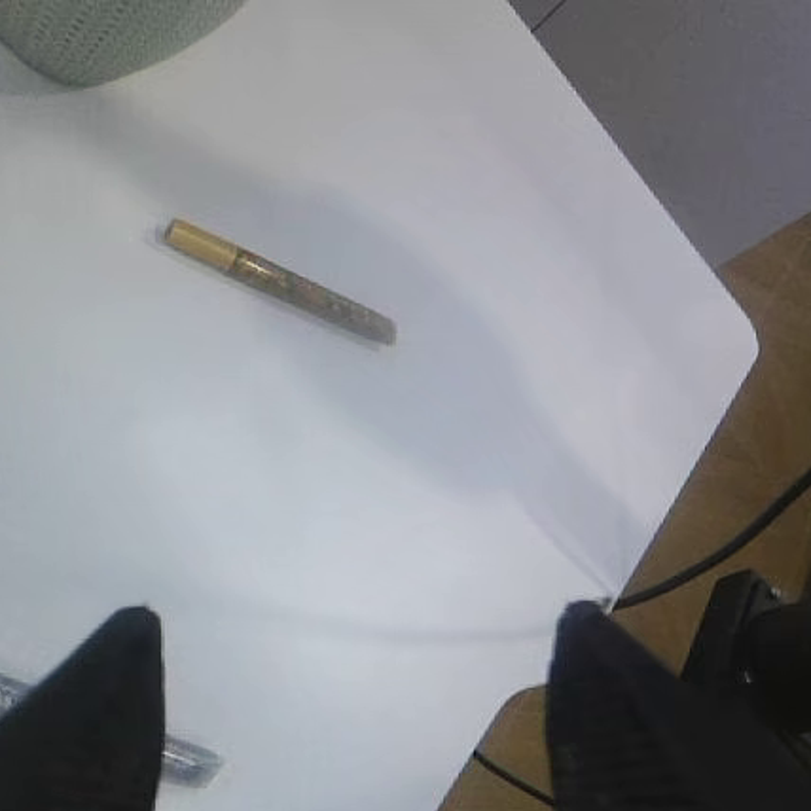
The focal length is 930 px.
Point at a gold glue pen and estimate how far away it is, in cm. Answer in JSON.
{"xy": [279, 283], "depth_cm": 44.1}
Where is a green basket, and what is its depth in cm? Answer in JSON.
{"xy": [97, 29], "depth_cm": 38.9}
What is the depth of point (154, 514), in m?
0.37
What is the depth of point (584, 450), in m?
0.54
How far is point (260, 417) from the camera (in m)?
0.42
